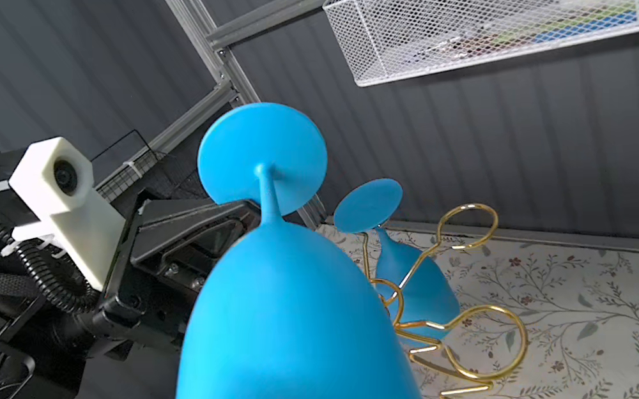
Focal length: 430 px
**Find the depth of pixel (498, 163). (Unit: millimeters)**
682 millimeters.

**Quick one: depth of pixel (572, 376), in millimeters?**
507 millimeters.

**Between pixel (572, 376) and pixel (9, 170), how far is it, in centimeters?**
58.6 centimeters.

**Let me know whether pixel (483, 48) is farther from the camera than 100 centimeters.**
No.

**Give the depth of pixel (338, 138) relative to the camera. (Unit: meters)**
0.886 meters.

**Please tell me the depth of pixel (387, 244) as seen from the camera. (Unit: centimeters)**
45.0 centimeters.

